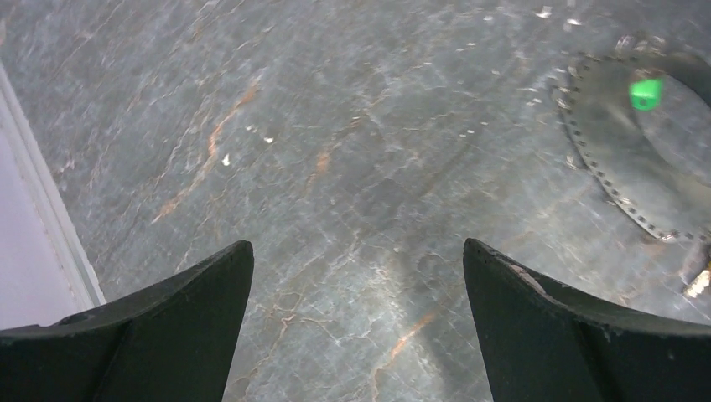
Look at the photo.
jaw tip to the green key distance ... 11.6 inches
